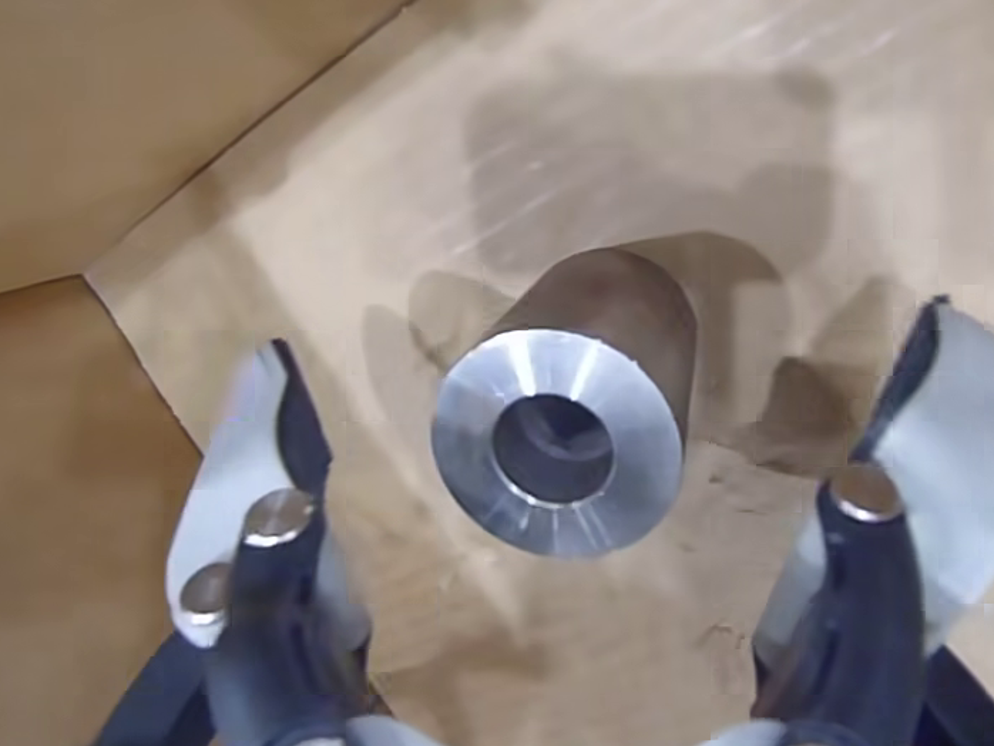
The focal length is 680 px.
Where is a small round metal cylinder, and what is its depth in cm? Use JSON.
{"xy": [558, 429], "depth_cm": 10.8}
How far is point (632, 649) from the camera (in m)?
0.166
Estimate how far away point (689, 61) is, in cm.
12.4
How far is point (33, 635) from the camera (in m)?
0.127
